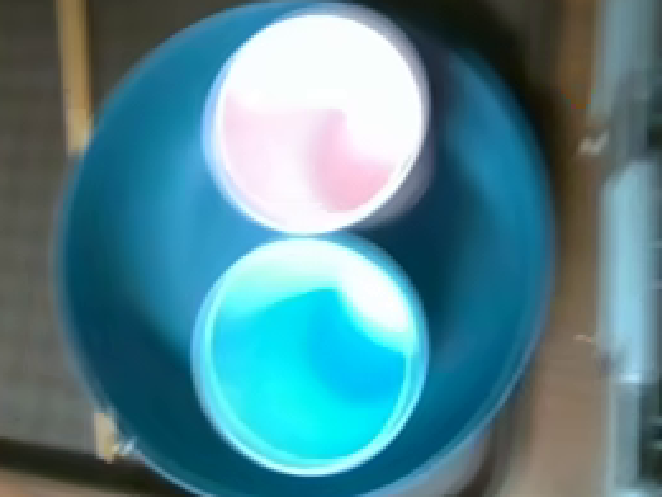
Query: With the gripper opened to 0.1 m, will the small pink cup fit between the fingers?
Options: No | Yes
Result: Yes
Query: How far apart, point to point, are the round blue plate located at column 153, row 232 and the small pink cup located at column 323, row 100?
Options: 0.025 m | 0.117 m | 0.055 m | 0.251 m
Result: 0.117 m
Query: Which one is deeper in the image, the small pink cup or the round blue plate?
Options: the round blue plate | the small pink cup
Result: the round blue plate
